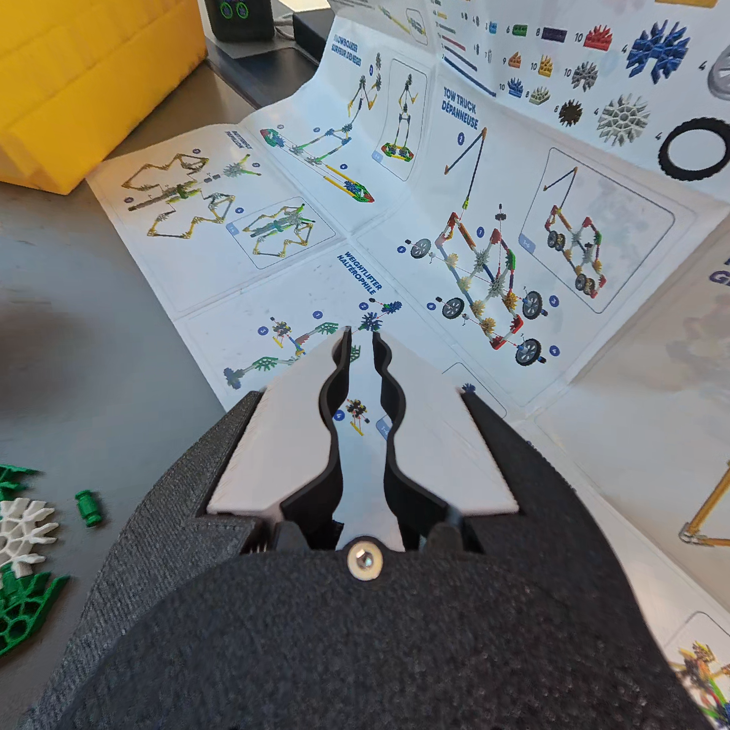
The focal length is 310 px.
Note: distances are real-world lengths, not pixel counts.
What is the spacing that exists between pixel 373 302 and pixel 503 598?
0.637 ft

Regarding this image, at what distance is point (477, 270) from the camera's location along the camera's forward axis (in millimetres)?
217

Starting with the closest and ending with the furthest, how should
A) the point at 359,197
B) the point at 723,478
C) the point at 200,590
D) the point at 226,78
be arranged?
the point at 200,590, the point at 723,478, the point at 359,197, the point at 226,78

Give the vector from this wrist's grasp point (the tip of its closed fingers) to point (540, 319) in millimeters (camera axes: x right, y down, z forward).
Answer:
(107, -13, 34)

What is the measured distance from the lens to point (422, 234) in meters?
0.24

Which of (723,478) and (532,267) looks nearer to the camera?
(723,478)

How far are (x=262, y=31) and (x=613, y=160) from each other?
0.48m

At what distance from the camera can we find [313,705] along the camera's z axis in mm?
38

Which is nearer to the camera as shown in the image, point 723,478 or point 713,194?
point 713,194

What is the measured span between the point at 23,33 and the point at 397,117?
0.24m

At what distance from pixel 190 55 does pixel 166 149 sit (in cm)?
14.7

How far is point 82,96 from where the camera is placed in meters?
0.23

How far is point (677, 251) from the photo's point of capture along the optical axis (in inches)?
4.46

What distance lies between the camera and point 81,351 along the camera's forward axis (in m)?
0.19

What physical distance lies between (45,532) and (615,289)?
0.939 ft

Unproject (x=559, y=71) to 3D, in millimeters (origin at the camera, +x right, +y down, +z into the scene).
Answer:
(78, -117, 122)

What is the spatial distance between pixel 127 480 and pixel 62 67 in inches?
11.24

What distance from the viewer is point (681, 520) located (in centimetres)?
14.8

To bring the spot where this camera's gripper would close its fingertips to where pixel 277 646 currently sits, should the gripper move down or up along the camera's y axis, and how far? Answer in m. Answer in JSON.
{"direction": "down", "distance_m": 0.054}

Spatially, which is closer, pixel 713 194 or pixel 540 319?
pixel 713 194

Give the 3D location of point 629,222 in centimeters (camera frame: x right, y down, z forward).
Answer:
(10.7, -5.7, 12.4)

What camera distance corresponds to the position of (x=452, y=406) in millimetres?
91

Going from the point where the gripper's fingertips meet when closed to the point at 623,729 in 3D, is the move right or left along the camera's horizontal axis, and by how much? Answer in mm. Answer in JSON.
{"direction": "right", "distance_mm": 31}

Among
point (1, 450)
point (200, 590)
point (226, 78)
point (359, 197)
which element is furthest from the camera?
point (226, 78)

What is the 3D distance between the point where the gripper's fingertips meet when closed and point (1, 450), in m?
0.20

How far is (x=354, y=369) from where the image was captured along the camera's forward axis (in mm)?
199

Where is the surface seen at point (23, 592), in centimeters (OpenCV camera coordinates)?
(-14.6, 9.8, 13.1)
